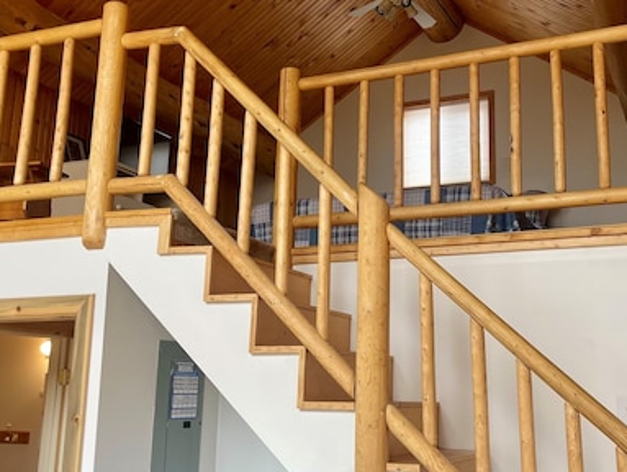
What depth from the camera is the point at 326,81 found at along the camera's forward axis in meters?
3.42

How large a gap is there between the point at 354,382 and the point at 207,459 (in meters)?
1.67

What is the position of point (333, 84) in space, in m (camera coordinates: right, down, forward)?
(0.09, -0.69, 3.40)

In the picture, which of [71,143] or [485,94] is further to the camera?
[485,94]

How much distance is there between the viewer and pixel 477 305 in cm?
220

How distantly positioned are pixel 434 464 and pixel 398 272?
117 cm

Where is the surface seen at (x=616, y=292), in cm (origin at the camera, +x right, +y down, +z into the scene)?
(117, 22, 280)

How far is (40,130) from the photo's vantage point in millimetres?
5786

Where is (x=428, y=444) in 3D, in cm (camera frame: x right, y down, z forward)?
(34, 62, 220)

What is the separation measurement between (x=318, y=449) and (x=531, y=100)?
4.83m

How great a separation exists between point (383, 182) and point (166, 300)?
4.24 meters

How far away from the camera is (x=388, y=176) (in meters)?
6.86

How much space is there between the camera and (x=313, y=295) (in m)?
3.53

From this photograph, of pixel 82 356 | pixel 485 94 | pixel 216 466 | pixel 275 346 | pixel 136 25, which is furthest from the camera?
pixel 485 94

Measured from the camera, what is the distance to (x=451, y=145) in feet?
22.2

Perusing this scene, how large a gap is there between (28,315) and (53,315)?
133 mm

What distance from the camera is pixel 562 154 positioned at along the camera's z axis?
2.87 meters

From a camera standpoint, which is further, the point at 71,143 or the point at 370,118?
the point at 370,118

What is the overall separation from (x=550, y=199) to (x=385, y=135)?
4.23 metres

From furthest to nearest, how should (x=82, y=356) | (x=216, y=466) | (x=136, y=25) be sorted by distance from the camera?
(x=136, y=25), (x=216, y=466), (x=82, y=356)

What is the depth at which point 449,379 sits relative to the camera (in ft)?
10.2

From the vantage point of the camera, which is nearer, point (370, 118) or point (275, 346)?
point (275, 346)

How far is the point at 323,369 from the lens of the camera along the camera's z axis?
8.85ft
